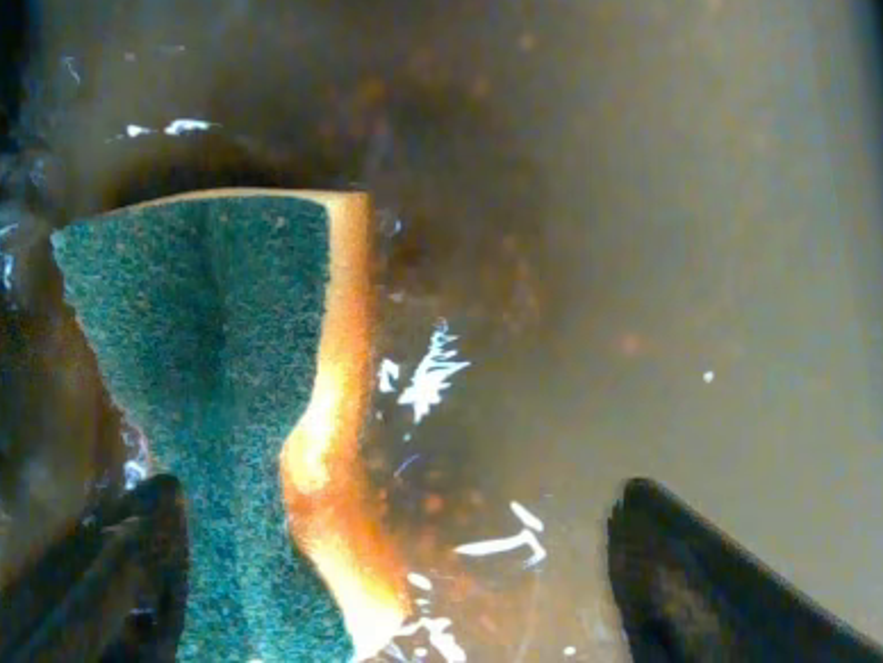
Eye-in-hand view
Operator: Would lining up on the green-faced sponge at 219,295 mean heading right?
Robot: No
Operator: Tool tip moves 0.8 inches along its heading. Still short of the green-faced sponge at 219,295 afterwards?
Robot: Yes
